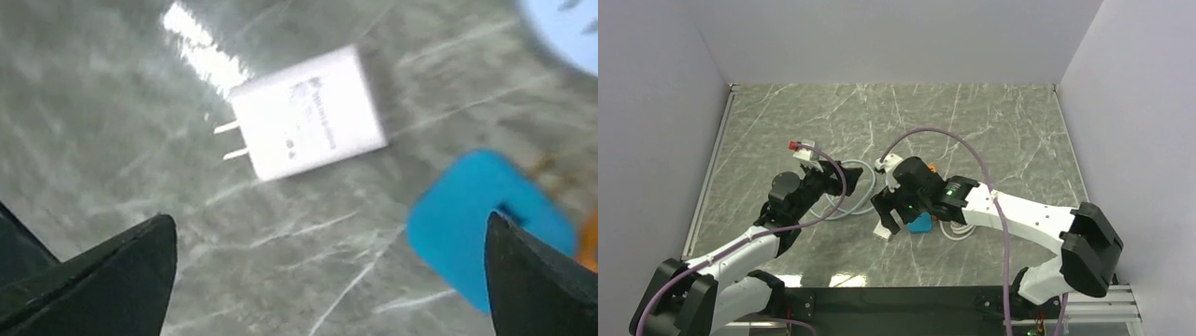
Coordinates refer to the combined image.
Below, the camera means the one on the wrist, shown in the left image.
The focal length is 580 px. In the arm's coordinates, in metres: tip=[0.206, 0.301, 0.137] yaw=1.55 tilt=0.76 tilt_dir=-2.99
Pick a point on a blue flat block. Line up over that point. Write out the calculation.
Blue flat block: at (454, 216)
Where the gripper would land: (380, 163)
Gap right in the picture ≈ 0.034 m
Gap up in the picture ≈ -0.020 m
Picture right, in the arm's axes = (cos(yaw), sin(yaw)) = (cos(1.55), sin(1.55)) = (0.021, 1.000)
Picture up, in the arm's axes = (-sin(yaw), cos(yaw)) = (-1.000, 0.021)
Move = gap right * picture right + gap up * picture up = 0.034 * (0.021, 1.000) + (-0.020) * (-1.000, 0.021) = (0.021, 0.034) m
Target = tip + move = (0.206, 0.301) + (0.021, 0.034) = (0.227, 0.335) m
Length of the move = sqrt(0.021^2 + 0.034^2) = 0.040 m
Already lined up (within 0.02 m)? 0.040 >= 0.02, so no
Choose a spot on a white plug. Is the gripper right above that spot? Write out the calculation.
White plug: at (306, 114)
Where the gripper would land: (380, 163)
Gap right in the picture ≈ -0.028 m
Gap up in the picture ≈ 0.023 m
Picture right, in the arm's axes = (cos(yaw), sin(yaw)) = (cos(1.55), sin(1.55)) = (0.021, 1.000)
Picture up, in the arm's axes = (-sin(yaw), cos(yaw)) = (-1.000, 0.021)
Move = gap right * picture right + gap up * picture up = -0.028 * (0.021, 1.000) + 0.023 * (-1.000, 0.021) = (-0.024, -0.028) m
Target = tip + move = (0.206, 0.301) + (-0.024, -0.028) = (0.182, 0.273) m
Length of the move = sqrt((-0.024)^2 + (-0.028)^2) = 0.037 m
Lined up (within 0.02 m)? 0.037 >= 0.02, so no
